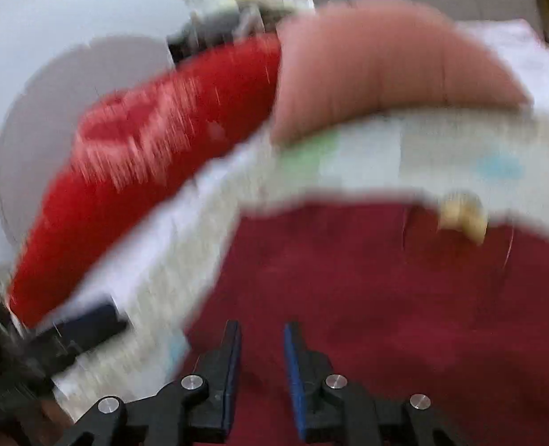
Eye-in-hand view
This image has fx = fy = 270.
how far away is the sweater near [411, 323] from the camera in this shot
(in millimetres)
Around 164 mm.
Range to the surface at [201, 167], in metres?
Estimated at 0.492 m.
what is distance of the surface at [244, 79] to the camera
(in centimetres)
Estimated at 50.8 cm.
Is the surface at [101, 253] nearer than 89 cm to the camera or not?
Yep
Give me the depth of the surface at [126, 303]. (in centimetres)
It's roughly 33.7 cm from the lens.
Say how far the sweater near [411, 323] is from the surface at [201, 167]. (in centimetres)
Looks like 43.5 cm.
